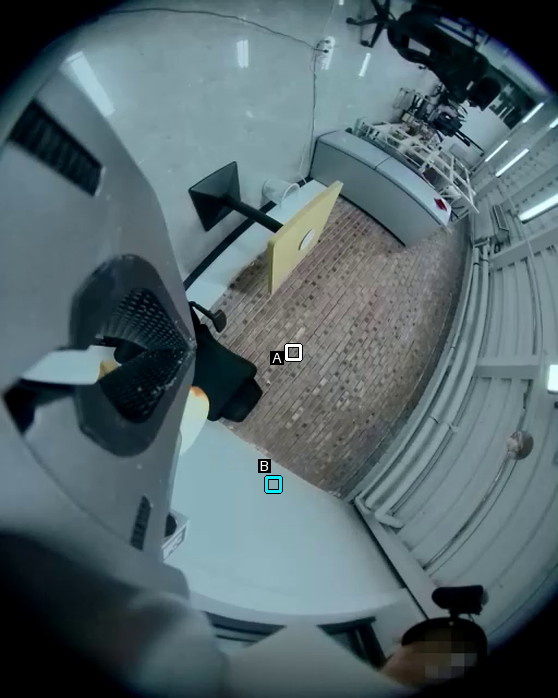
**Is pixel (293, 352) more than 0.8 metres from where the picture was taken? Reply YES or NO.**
YES

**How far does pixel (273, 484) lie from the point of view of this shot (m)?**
Roughly 1.01 metres

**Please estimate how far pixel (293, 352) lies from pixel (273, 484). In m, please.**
Roughly 1.06 metres

